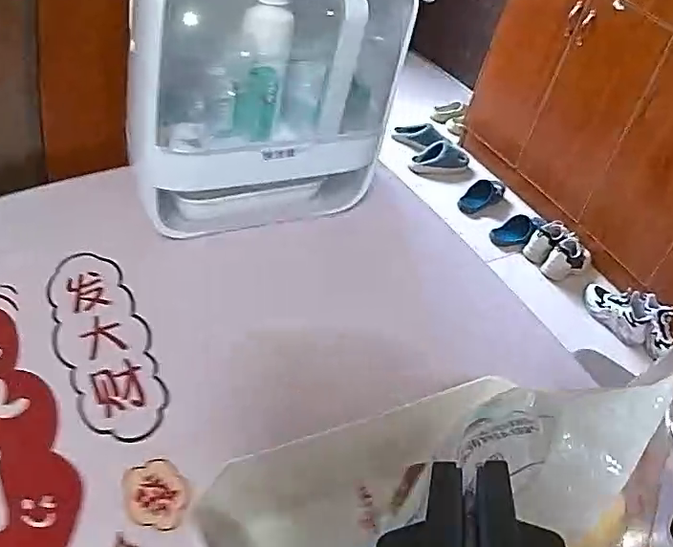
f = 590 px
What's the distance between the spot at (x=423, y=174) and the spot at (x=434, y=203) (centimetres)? 18 centimetres.
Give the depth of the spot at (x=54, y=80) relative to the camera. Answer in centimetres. 58 centimetres.
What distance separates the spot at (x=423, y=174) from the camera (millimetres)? 2163 millimetres.
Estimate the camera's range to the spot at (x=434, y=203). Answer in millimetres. 2040 millimetres.
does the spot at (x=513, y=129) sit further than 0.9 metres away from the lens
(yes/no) Yes.
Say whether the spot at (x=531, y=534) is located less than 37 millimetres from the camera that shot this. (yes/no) No.
